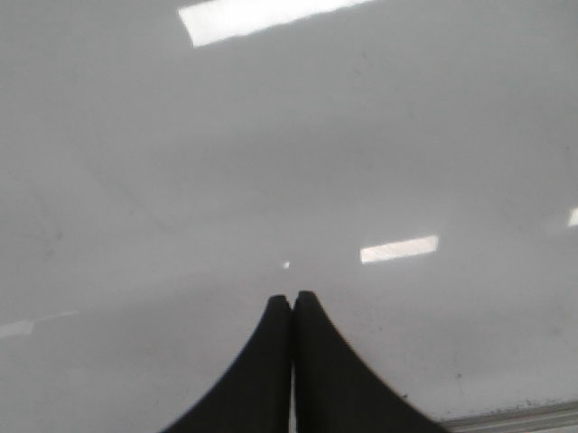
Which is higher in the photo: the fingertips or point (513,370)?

The fingertips

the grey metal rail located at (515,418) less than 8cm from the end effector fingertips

No

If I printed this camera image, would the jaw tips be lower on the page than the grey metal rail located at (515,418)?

No

